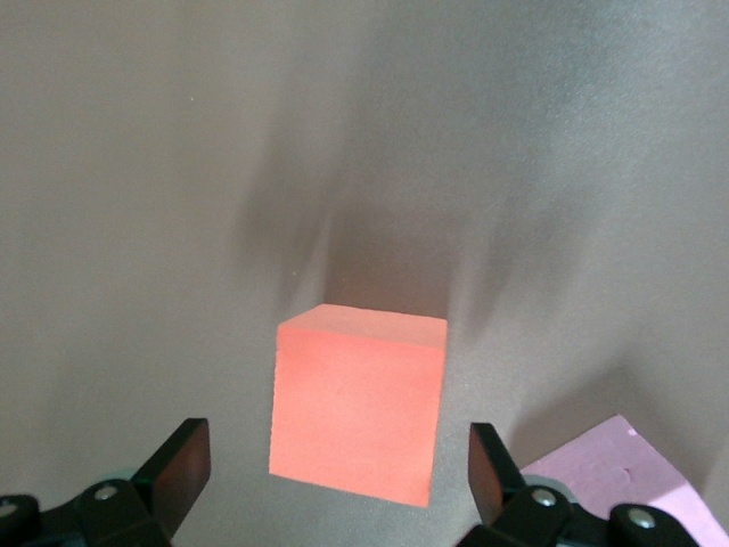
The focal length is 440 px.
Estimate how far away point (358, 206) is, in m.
0.211
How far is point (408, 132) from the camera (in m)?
0.204
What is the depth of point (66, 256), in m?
0.242
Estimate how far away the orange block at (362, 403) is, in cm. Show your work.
Real span ≈ 6.0 cm
Endpoints: (275, 393), (438, 412)
Span in the image = √((438 - 275)² + (412 - 393)²) = 164 px
Distance from the camera = focal length · real span / span in the image = 440 · 6.0 / 164 = 16.1 cm
